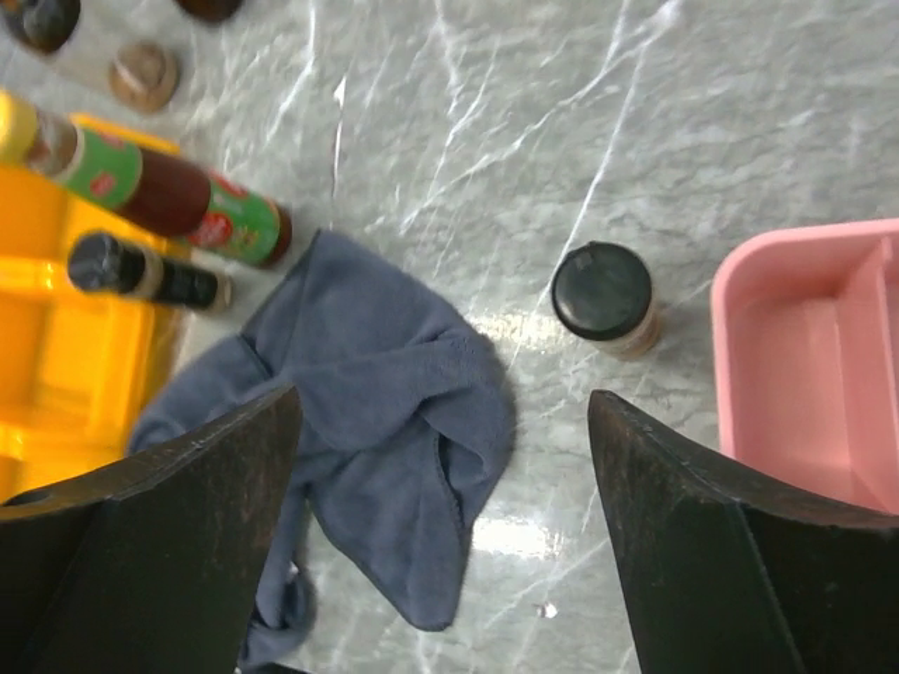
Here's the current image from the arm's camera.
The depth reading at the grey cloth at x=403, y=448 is 13.9 in.
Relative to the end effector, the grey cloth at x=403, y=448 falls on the left.
